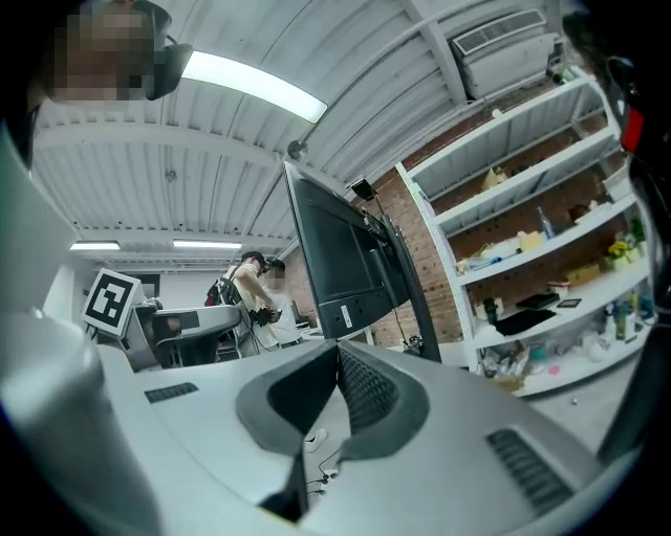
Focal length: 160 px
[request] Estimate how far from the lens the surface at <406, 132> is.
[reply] 1.63 metres
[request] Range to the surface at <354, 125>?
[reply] 1.48 metres
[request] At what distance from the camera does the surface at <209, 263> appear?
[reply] 3.53 metres
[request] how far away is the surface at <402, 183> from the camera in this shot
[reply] 1.74 metres
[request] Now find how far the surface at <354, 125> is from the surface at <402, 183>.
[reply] 0.90 metres
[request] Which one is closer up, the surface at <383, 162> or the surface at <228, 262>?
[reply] the surface at <383, 162>
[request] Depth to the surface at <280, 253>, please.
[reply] 3.89 metres
